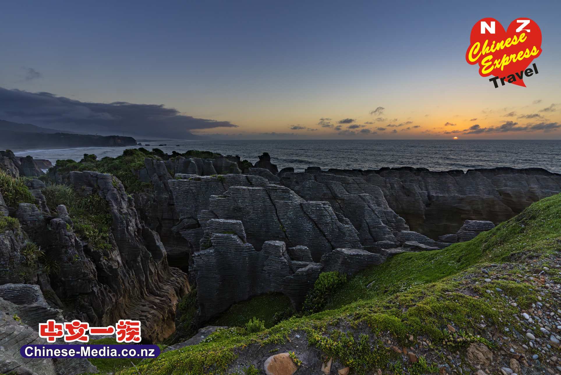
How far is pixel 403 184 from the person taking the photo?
127ft

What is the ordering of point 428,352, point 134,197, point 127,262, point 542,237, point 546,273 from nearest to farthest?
point 428,352 → point 546,273 → point 542,237 → point 127,262 → point 134,197

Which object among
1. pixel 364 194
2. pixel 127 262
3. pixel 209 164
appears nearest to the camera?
pixel 127 262

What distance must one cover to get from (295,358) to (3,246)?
57.8 ft

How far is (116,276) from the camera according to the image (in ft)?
63.0

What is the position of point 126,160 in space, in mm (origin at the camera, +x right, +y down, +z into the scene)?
(-31592, -5535, 45375)

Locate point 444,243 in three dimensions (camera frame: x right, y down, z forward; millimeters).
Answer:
(13841, 4691, 18578)

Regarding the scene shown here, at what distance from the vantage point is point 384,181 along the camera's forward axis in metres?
39.4

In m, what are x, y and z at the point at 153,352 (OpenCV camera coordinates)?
(-5.08, 6.58, 8.81)

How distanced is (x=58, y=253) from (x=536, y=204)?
104 feet

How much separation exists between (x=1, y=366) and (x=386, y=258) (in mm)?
18417

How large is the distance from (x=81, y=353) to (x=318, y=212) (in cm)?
1631

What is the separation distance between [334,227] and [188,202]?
16165 mm

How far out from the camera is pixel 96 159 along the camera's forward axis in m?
52.4

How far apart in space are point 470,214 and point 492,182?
1149 centimetres

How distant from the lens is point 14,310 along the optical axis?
999 cm

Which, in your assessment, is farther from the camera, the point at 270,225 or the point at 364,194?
the point at 364,194

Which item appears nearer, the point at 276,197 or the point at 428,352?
the point at 428,352

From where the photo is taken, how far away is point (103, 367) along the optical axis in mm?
9766

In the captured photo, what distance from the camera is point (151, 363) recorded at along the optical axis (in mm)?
7797

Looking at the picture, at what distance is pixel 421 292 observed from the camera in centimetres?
822

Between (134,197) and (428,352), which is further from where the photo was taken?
(134,197)

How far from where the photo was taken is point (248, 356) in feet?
23.1
